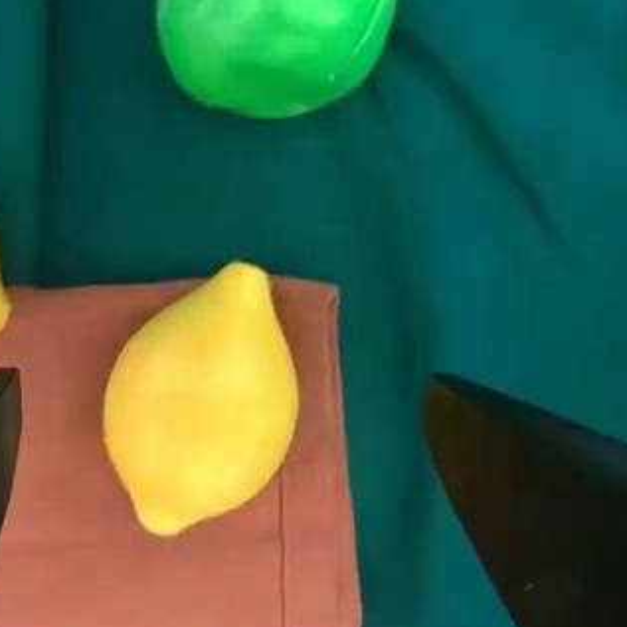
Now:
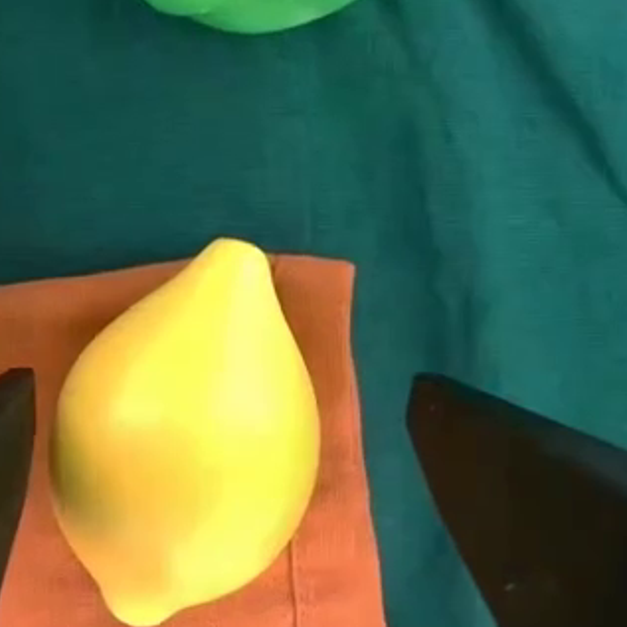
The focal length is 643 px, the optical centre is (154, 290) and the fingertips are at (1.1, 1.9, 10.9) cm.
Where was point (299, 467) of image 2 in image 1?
[282, 430]
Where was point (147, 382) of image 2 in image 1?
[174, 363]
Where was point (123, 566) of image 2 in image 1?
[151, 492]
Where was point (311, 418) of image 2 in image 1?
[293, 395]
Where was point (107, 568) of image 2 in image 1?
[140, 492]
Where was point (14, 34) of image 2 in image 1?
[100, 114]
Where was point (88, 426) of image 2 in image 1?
[131, 390]
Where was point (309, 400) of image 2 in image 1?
[293, 382]
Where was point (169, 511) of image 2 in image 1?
[186, 455]
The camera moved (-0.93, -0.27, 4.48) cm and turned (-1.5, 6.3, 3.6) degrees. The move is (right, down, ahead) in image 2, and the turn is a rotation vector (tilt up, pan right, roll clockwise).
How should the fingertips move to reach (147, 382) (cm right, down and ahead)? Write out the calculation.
Same point in image 1: (174, 363)
Lens distortion: small
Without the rotation = (174, 363) rotated by (1.5, -6.3, -3.6) degrees = (107, 347)
Parallax in x = 107 - 147 = -40 px
Pixels from centre = 107 - 154 = -47 px
Depth = (focal length * move right - pixels from centre * move ahead) / parallax = (643 * (-0.93) - (-47) * 4.48) / (-40) = (-597.99 - (-210.56)) / (-40) = -387.43 / (-40) = 9.7 cm
Right of the camera = (x - centre x) * depth / focal length = (147 - 154) * 9.7 / 643 = -0.1 cm
Down from the camera = (y - centre y) * depth / focal length = (382 - 290) * 9.7 / 643 = 1.4 cm
From the fingertips = (right, down, depth) - fingertips = (-0.1, 1.4, 9.7) - (1.1, 1.9, 10.9) = (-1.2, -0.5, -1.2) cm
Between the fingers? yes
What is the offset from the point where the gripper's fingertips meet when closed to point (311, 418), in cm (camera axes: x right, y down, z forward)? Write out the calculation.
Same point in image 1: (293, 395)
Lens distortion: small
Without the rotation = (293, 395) rotated by (1.5, -6.3, -3.6) degrees = (226, 370)
Parallax in x = 226 - 311 = -85 px
Pixels from centre = 226 - 154 = 72 px
Depth = (focal length * move right - pixels from centre * move ahead) / parallax = (643 * (-0.93) - 72 * 4.48) / (-85) = (-597.99 - 322.56) / (-85) = -920.55 / (-85) = 10.8 cm
Right of the camera = (x - centre x) * depth / focal length = (311 - 154) * 10.8 / 643 = 2.6 cm
Down from the camera = (y - centre y) * depth / focal length = (418 - 290) * 10.8 / 643 = 2.1 cm
From the fingertips = (right, down, depth) - fingertips = (2.6, 2.1, 10.8) - (1.1, 1.9, 10.9) = (1.5, 0.2, -0.1) cm
Between the fingers? yes
